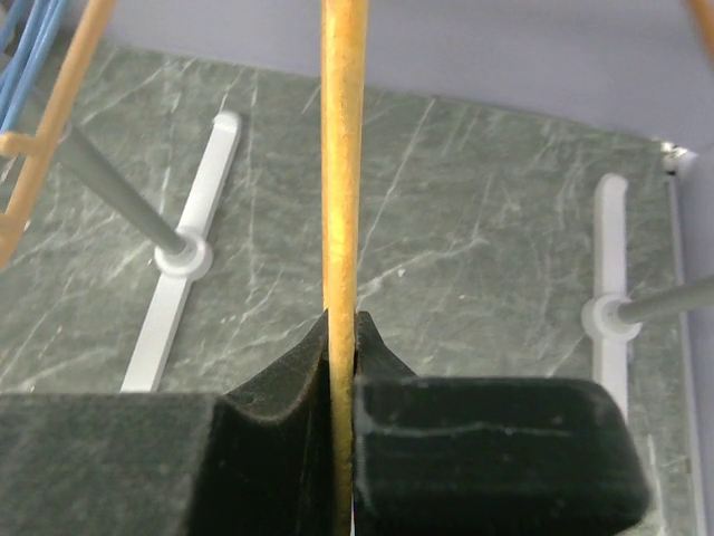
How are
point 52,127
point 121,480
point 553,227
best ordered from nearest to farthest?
point 121,480
point 52,127
point 553,227

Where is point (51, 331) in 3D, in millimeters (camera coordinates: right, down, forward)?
(-339, 72, 469)

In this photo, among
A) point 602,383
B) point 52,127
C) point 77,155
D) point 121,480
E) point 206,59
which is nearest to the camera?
point 121,480

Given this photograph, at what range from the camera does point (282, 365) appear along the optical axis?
0.308 ft

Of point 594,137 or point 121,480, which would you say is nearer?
point 121,480

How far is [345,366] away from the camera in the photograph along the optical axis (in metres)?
0.093

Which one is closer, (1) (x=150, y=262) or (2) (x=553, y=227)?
(1) (x=150, y=262)

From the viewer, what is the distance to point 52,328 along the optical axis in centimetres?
47.0

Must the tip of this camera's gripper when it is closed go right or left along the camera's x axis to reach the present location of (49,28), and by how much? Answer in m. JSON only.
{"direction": "left", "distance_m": 0.147}

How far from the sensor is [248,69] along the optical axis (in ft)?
1.936

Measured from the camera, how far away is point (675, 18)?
44.8 centimetres

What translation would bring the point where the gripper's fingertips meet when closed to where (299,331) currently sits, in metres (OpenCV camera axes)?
(-0.070, 0.057, 0.340)

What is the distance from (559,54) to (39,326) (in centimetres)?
66.4

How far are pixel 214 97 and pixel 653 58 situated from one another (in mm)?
533

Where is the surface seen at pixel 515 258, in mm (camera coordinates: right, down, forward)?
(184, -8, 536)

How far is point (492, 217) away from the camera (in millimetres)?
551

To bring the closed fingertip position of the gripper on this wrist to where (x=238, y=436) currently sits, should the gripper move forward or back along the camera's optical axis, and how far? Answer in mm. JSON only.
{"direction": "back", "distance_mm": 111}

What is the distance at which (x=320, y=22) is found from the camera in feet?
1.717

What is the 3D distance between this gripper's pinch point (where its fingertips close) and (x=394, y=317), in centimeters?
35.7

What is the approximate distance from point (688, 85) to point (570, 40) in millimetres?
158

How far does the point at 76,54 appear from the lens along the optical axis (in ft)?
0.609

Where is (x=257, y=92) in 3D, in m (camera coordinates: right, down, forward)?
(-0.144, -0.229, 0.580)

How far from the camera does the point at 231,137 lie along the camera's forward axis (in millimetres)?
534

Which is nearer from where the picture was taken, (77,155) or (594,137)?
(77,155)

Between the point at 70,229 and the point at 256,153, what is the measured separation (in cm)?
23.2

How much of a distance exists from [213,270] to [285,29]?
308 millimetres

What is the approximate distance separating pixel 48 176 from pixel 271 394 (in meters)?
0.589
